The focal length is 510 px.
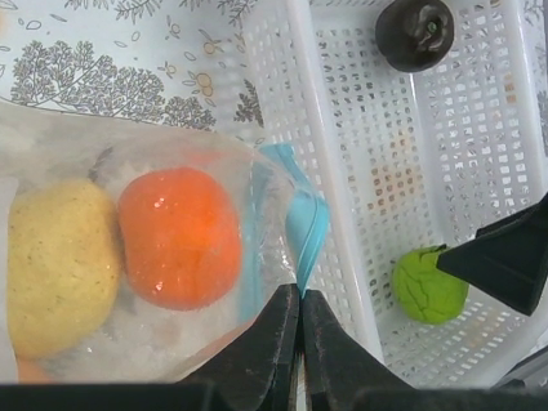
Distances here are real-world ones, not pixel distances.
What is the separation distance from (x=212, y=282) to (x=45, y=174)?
107 millimetres

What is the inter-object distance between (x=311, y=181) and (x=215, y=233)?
82 mm

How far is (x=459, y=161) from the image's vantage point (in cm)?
48.4

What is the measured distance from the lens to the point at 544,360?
26.03 inches

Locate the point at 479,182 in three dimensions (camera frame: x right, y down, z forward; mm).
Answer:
(198, -22, 477)

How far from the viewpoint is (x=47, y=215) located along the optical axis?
234mm

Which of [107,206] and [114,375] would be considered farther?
[114,375]

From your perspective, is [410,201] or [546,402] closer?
[546,402]

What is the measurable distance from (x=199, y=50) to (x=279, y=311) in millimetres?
280

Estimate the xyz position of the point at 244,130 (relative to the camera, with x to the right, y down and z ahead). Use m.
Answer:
(-0.021, -0.054, 0.379)

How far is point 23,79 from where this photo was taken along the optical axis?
294 mm

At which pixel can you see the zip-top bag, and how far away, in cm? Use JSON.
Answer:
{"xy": [70, 183], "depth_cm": 25.3}

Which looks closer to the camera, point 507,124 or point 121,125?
point 121,125

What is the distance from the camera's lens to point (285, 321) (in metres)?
0.111

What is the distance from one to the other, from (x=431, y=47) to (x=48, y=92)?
297 millimetres

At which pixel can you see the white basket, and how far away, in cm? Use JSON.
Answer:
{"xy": [508, 119], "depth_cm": 44.9}

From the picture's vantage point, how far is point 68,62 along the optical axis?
1.013 ft

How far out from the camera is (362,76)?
0.452 metres

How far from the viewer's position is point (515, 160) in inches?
17.85
